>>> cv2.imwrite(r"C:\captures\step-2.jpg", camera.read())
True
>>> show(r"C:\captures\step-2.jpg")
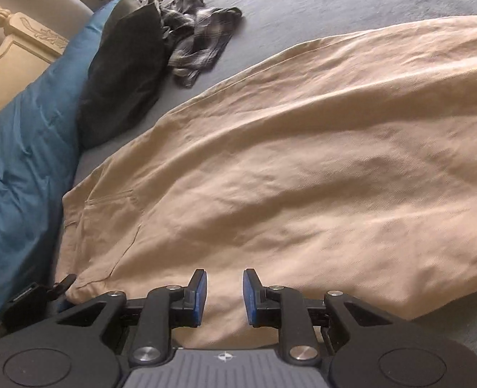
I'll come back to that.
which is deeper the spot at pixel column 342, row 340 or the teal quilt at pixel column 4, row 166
the teal quilt at pixel column 4, row 166
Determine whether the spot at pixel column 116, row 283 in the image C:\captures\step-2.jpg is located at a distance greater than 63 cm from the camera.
no
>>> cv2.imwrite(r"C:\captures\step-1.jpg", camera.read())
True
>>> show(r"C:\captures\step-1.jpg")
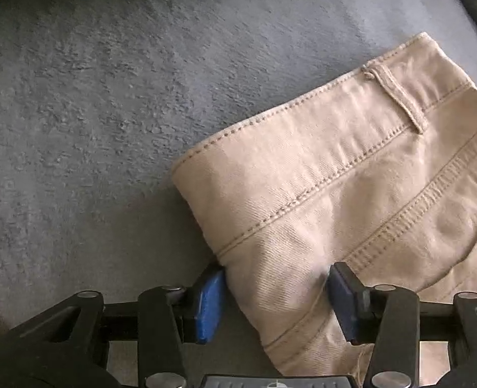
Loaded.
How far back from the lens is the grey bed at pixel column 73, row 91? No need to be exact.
approx. 19 cm
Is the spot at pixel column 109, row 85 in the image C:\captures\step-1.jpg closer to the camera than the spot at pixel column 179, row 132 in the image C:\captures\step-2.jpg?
yes
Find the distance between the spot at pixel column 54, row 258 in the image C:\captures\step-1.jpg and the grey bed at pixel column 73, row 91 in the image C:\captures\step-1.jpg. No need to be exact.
approx. 9 cm
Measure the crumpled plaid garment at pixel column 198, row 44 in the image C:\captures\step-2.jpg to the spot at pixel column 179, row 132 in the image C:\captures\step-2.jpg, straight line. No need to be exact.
approx. 17 cm
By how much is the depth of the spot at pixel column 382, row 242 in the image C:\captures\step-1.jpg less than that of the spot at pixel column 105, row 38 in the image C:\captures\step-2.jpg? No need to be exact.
26 cm
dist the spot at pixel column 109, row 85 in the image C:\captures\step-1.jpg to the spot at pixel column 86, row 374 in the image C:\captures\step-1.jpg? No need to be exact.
approx. 16 cm
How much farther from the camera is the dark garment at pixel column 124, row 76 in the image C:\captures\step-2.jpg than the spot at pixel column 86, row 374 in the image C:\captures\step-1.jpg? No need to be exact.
34 cm
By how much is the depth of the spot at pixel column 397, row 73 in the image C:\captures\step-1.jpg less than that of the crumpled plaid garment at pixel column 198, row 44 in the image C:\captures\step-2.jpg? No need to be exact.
17 cm
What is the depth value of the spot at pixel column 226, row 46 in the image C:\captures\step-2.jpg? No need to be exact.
approx. 34 cm
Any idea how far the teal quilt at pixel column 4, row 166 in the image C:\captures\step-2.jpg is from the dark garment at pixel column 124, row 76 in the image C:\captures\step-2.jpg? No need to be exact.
approx. 36 cm
